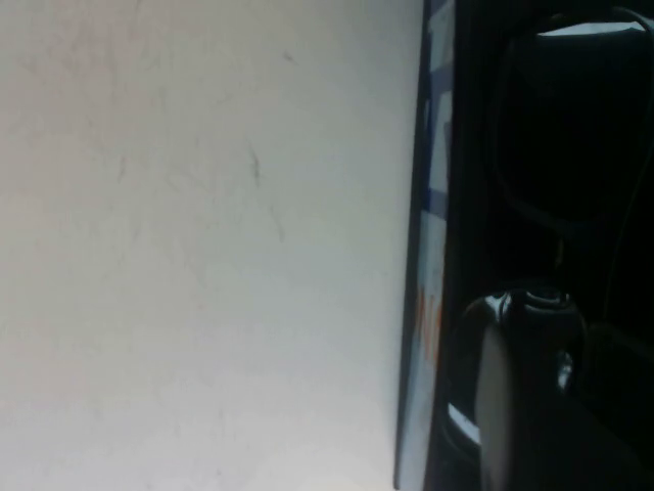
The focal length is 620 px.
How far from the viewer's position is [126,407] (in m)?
0.210

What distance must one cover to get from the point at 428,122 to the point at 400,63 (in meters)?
0.021

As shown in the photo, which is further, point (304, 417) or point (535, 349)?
point (304, 417)

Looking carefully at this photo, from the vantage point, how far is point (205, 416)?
0.211 metres

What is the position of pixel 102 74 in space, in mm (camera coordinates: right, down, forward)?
(-69, -57, 194)

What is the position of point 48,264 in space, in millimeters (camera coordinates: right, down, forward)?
(-89, 2, 201)

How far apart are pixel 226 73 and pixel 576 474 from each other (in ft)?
0.537

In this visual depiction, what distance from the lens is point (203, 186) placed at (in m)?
0.201

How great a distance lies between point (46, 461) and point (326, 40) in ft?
0.549

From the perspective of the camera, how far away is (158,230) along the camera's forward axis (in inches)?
7.96

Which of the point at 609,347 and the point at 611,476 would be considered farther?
the point at 609,347

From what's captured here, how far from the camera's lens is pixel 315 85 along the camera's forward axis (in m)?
0.197

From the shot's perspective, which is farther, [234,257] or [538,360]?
[234,257]

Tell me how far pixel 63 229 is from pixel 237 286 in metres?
0.058

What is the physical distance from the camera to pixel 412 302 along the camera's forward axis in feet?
0.668

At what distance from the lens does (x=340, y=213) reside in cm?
20.2

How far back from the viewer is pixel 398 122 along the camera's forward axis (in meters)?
0.198

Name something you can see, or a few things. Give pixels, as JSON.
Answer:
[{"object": "glasses", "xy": [556, 132]}]
